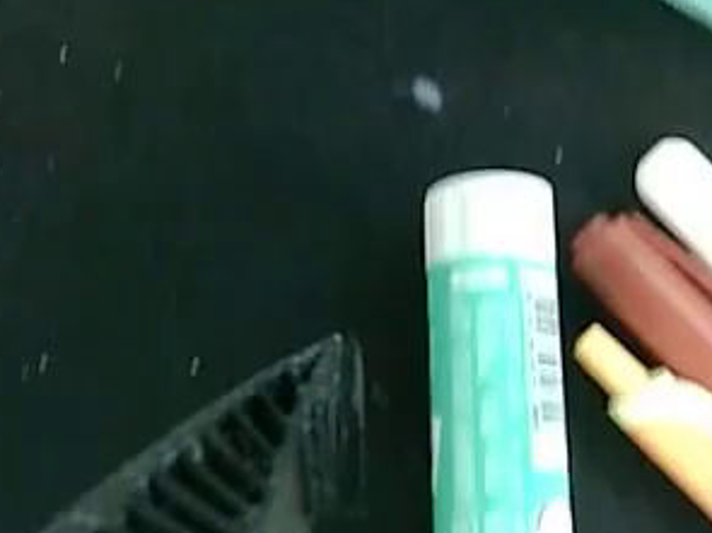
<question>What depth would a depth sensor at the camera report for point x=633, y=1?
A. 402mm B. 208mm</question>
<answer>B.</answer>
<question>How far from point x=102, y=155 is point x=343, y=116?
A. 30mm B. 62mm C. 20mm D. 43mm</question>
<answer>D.</answer>
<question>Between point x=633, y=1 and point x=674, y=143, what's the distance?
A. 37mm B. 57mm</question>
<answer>A.</answer>
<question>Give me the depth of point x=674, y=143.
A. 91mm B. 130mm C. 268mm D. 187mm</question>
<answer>D.</answer>
